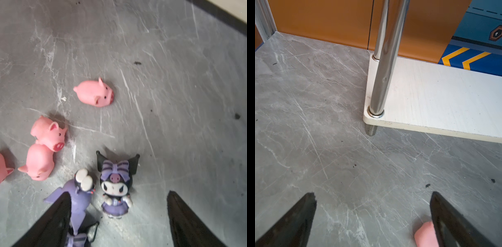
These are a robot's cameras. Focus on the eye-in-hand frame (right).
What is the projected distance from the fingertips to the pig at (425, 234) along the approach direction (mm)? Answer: Around 43 mm to go.
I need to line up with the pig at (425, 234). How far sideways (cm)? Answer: 7.4 cm right, roughly.
